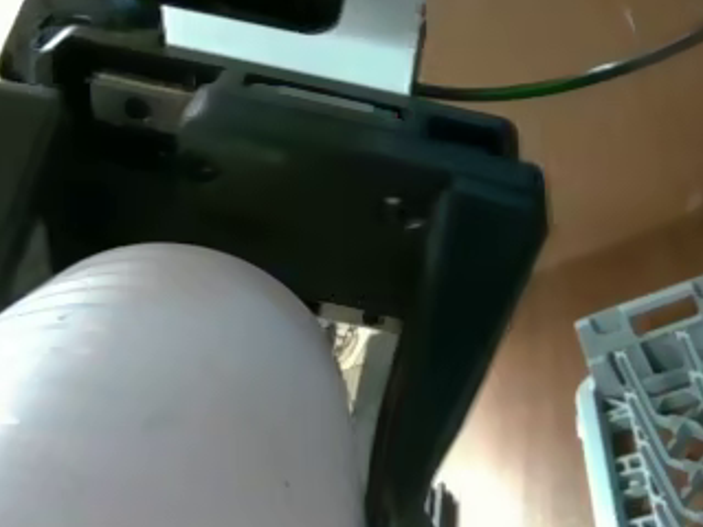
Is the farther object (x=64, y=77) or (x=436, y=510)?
(x=436, y=510)

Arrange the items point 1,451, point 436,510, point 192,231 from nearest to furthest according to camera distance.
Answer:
point 1,451, point 192,231, point 436,510

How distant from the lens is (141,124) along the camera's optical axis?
0.149 m

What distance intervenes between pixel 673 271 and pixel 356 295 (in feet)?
2.501

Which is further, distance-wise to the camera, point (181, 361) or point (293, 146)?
point (293, 146)

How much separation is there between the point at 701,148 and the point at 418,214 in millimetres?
817

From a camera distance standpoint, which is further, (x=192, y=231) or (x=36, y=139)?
(x=192, y=231)

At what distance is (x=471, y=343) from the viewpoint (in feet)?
0.390

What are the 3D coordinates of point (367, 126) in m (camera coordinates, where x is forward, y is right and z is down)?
(0.140, 0.003, -0.027)

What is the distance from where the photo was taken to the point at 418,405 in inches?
4.44

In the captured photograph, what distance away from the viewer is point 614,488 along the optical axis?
597mm

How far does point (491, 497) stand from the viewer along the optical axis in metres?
0.697

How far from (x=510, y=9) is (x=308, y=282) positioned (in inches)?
28.14

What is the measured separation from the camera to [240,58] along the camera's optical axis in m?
0.162

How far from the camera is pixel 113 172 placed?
0.150 metres

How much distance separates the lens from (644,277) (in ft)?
2.743

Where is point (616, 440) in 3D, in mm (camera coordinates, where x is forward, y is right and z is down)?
(647, 243, 162)

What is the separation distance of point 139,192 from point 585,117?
0.778 metres

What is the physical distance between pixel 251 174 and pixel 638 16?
742 millimetres

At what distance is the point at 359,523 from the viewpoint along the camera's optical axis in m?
0.088

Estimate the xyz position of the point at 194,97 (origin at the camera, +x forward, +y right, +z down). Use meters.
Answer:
(0.146, -0.032, -0.034)

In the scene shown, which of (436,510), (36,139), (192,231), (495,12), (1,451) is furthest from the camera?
(495,12)

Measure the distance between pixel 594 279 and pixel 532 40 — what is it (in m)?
0.304
